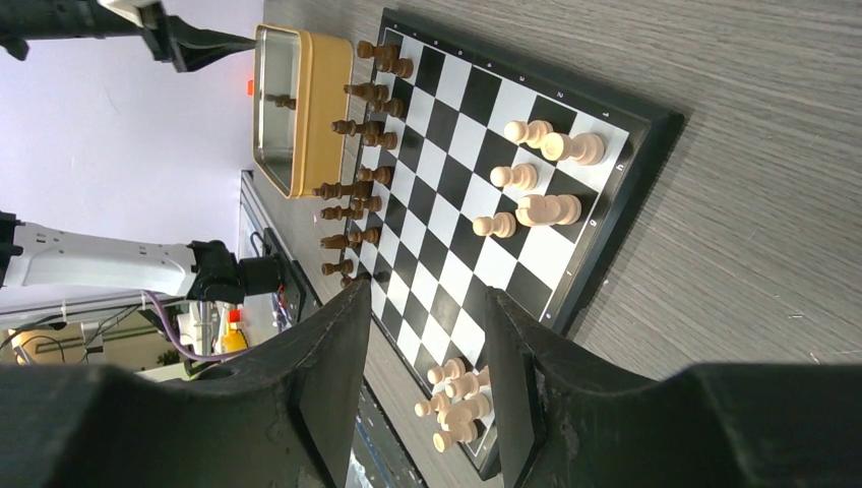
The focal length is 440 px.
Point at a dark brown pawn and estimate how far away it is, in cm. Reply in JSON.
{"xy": [381, 175], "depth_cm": 39.6}
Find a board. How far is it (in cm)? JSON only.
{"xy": [477, 86], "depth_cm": 29.4}
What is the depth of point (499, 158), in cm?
28.3
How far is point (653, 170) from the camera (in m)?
0.214
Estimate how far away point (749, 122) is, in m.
0.184
